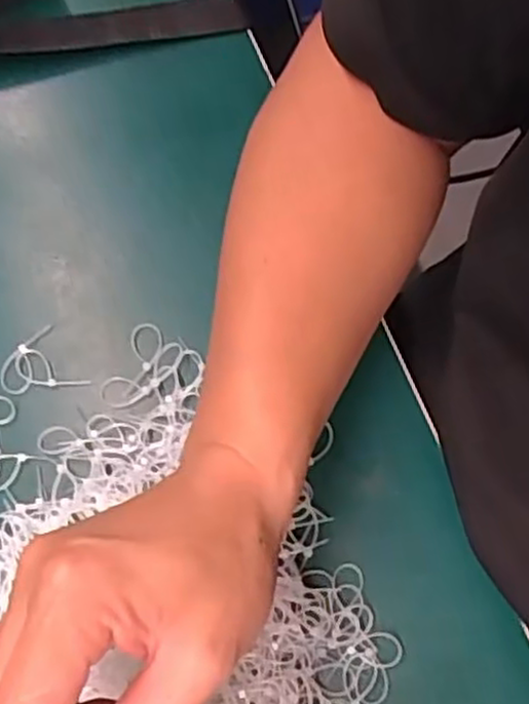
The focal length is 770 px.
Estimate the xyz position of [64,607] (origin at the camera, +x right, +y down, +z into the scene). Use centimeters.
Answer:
(-6.0, 7.7, 23.2)

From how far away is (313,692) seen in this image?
339 millimetres

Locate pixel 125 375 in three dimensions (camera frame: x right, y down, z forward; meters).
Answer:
(-0.069, 0.012, 0.391)

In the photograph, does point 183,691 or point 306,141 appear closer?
point 183,691

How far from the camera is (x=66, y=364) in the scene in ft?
1.297

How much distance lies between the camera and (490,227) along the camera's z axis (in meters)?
0.299

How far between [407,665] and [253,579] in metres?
0.120

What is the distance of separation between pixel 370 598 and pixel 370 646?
2.1 cm

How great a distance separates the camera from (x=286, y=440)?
29.4 cm

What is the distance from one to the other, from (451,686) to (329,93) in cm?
26.7

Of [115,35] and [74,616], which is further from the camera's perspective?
[115,35]

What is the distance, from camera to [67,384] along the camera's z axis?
39.2cm

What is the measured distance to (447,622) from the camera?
0.343 m

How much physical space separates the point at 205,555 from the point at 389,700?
143 millimetres

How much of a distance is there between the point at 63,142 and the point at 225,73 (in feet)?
0.312

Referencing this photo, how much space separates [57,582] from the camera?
0.777 feet

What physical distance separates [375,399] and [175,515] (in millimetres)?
140

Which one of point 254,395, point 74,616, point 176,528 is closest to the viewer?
point 74,616

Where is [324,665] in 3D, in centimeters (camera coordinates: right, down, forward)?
(2.7, 14.2, 34.0)

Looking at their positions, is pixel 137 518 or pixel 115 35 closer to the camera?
pixel 137 518

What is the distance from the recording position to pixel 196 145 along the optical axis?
428 mm

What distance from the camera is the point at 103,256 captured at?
1.351 feet

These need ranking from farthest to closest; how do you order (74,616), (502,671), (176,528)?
(502,671) → (176,528) → (74,616)
